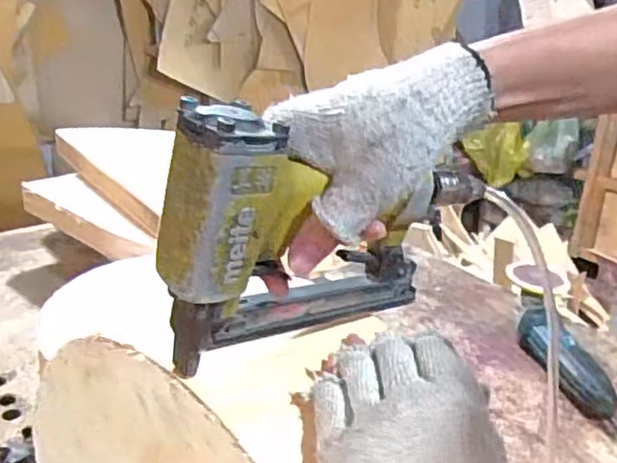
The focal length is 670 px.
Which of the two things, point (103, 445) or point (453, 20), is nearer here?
point (103, 445)

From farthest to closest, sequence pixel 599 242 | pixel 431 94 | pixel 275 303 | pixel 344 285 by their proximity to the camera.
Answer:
pixel 599 242 → pixel 344 285 → pixel 275 303 → pixel 431 94

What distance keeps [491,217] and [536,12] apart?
0.810 meters

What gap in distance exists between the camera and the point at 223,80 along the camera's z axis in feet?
6.656

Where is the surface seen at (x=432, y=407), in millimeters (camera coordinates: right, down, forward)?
(56, 80, 303)

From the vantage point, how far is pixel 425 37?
2.420 metres

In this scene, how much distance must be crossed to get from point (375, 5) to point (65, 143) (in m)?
1.437

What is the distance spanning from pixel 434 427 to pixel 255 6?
6.275ft

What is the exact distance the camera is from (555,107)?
1.233 feet

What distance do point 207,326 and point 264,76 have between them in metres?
1.853

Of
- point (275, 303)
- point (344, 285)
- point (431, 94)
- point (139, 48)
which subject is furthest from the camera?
point (139, 48)

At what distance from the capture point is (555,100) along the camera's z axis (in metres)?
0.368

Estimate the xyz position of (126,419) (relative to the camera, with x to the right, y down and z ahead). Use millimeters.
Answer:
(-110, 113, 398)

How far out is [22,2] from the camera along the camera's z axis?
161.3 cm

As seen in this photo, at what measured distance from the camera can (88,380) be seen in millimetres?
417

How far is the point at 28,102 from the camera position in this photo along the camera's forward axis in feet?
5.426

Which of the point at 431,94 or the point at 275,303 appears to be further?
the point at 275,303

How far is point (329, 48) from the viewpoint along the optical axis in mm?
2265

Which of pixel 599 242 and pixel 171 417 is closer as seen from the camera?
pixel 171 417

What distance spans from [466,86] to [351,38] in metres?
2.041

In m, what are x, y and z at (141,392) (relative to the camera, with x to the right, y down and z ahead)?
(-0.095, 0.091, 0.376)

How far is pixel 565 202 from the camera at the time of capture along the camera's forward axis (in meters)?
2.558

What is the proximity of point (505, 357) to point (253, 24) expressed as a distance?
141.6cm
